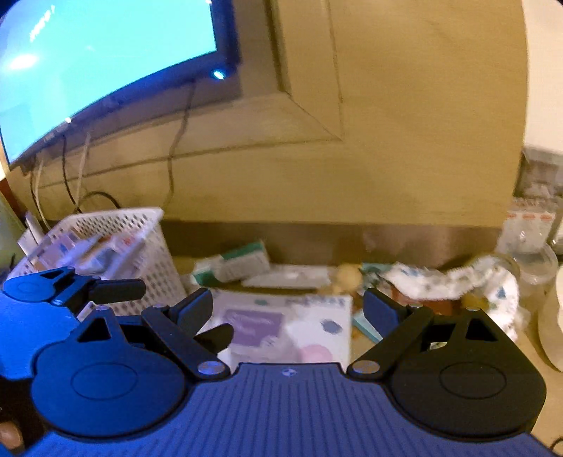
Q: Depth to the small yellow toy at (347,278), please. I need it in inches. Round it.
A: 13 inches
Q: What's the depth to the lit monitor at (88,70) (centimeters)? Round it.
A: 26 centimeters
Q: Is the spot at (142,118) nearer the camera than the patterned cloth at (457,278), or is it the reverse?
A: the patterned cloth at (457,278)
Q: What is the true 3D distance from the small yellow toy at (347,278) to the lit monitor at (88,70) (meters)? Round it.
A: 0.50 meters
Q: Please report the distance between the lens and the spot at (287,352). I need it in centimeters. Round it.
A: 27 centimeters
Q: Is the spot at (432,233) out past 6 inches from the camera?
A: yes
